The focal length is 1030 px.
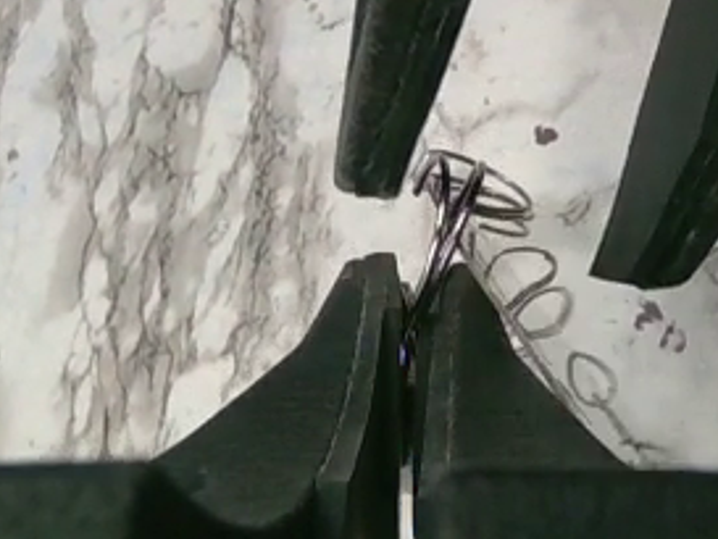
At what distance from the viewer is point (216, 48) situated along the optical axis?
464 millimetres

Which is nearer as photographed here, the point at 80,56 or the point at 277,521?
the point at 277,521

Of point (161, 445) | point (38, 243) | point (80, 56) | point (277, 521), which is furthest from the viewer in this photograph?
point (80, 56)

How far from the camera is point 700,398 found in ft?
0.99

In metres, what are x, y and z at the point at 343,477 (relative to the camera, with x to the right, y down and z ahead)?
(-0.001, 0.015, 0.079)

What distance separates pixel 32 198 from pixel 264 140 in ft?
0.42

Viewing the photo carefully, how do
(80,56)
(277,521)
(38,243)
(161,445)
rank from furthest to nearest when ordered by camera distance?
(80,56)
(38,243)
(161,445)
(277,521)

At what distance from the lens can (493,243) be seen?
0.36m

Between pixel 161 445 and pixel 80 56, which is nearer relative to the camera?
pixel 161 445

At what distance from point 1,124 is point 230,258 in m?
0.18

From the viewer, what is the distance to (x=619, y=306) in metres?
0.32

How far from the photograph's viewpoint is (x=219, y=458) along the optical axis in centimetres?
8.4

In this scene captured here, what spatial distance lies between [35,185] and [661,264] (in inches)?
16.42

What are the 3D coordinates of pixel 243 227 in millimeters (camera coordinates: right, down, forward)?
(-45, -17, 417)

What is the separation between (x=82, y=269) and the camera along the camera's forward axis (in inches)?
17.90

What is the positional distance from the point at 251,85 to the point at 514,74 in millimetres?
124

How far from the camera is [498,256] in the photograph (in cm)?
35.3

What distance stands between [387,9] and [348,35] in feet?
1.09

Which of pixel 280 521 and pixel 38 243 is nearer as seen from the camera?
pixel 280 521

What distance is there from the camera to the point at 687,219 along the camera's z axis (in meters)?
0.11

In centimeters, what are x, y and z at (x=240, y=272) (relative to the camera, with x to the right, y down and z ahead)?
(-4.5, 0.0, 40.9)

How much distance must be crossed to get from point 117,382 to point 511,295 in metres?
0.17

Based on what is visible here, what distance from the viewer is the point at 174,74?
1.545 ft
